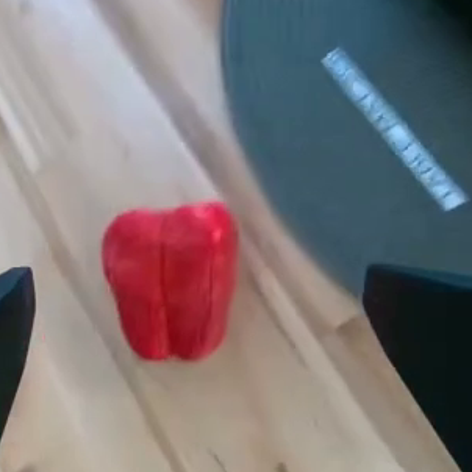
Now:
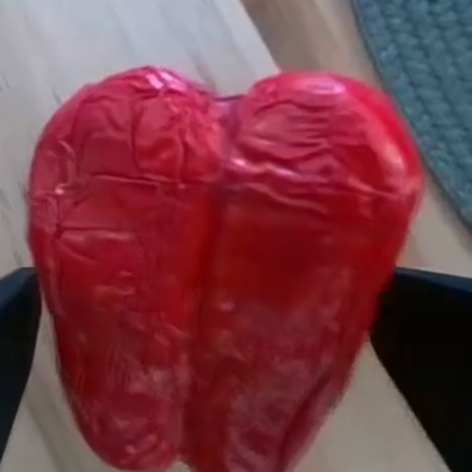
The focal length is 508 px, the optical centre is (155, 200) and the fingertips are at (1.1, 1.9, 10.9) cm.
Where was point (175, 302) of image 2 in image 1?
[155, 289]
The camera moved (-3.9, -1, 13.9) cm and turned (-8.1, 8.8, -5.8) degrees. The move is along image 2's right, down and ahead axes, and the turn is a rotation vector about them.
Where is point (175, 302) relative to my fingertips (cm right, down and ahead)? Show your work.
Match in image 1: (155, 289)
Lens distortion: small
Corrected for the turn = (155, 289) rotated by (8.1, -8.8, 5.8) degrees = (72, 213)
Parallax in x = 72 - 175 = -103 px
Pixels from centre = 72 - 155 = -83 px
Depth = (focal length · move right - pixels from centre · move ahead) / parallax = (508 · (-3.9) - (-83) · 13.9) / (-103) = (-1981.2 - (-1153.7)) / (-103) = -827.5 / (-103) = 8.0 cm
Right of the camera = (x - centre x) · depth / focal length = (175 - 155) · 8.0 / 508 = 0.3 cm
Down from the camera = (y - centre y) · depth / focal length = (302 - 200) · 8.0 / 508 = 1.6 cm
Offset = (right, down, depth) - fingertips = (0.3, 1.6, 8.0) - (1.1, 1.9, 10.9) = (-0.8, -0.3, -2.9) cm
Would the fingertips close on that exact spot? maybe
